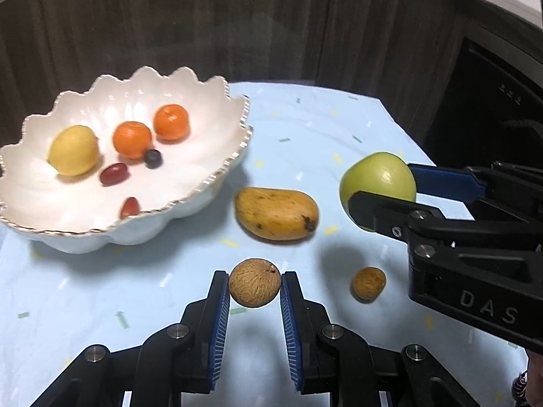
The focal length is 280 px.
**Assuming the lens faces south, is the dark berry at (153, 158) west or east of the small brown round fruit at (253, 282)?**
east

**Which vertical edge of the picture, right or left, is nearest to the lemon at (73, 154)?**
left

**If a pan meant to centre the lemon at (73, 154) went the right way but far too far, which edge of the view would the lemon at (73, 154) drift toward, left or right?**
right

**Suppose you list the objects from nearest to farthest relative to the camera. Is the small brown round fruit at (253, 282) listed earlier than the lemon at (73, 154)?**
yes

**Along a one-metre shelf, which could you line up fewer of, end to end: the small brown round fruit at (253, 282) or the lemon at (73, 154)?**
the lemon

